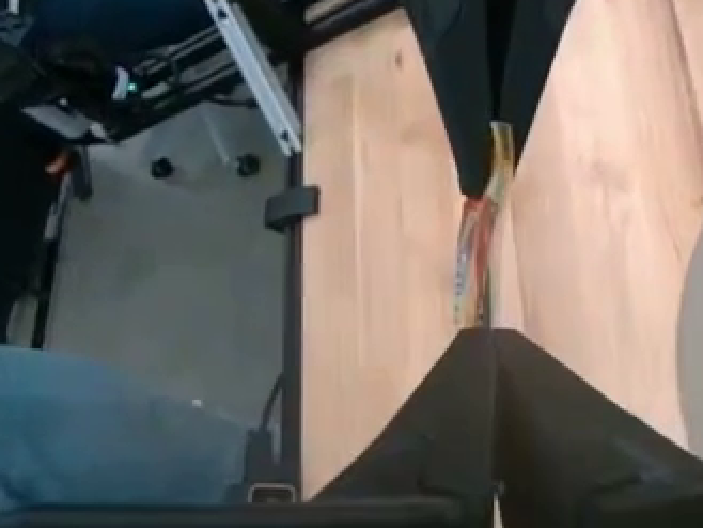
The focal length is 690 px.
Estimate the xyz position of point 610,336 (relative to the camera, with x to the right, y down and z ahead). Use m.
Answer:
(0.162, 0.046, 0.422)

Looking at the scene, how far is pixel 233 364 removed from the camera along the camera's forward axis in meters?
1.78

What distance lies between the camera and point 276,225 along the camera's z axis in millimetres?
628

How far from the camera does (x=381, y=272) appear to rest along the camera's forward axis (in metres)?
0.55

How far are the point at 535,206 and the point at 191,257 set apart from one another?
1627 millimetres

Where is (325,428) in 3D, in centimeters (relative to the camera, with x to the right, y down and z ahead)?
(-1.8, 12.5, 53.8)

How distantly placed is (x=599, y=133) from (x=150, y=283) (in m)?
1.79

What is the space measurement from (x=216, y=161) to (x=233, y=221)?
226mm

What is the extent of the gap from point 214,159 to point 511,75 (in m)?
1.99

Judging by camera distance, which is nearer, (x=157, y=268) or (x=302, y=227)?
(x=302, y=227)

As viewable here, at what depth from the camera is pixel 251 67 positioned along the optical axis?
0.63 m

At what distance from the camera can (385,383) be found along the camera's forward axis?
1.690 feet

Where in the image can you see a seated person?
(69, 430)

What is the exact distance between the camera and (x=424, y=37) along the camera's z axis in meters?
0.15

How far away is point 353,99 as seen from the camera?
2.032 ft

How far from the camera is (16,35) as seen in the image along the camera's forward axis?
2.322 ft

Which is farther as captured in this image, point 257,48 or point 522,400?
point 257,48

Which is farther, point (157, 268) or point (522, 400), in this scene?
point (157, 268)
